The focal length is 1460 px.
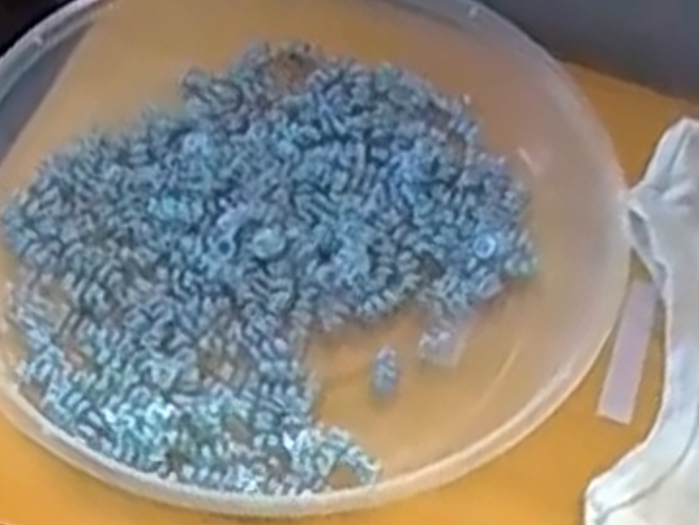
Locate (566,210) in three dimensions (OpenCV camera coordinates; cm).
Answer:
(7.8, -1.9, 53.1)

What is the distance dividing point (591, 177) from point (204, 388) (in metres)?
0.156

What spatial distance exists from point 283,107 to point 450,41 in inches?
2.84

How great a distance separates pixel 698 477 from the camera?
488 millimetres

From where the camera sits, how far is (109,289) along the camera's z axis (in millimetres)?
515

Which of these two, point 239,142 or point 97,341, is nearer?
point 97,341

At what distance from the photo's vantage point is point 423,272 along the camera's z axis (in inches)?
20.75

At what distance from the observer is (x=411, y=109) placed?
1.872ft

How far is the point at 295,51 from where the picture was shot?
58.2 cm

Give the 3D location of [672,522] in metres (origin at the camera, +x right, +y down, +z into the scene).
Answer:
(0.106, 0.085, 0.477)

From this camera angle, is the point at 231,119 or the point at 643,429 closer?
the point at 643,429

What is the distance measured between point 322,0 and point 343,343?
0.152 metres

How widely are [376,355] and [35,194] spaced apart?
0.140 m

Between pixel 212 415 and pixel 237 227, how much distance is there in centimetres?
7.7

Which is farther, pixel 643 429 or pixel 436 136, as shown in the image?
pixel 436 136

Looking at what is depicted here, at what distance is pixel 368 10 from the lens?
58.7 centimetres

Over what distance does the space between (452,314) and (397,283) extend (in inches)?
0.88

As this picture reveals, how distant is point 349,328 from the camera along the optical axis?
51.5cm

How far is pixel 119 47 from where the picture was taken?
57.5 cm

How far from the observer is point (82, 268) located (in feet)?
1.705

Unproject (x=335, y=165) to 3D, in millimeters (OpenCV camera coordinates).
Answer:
(-5, -36, 553)
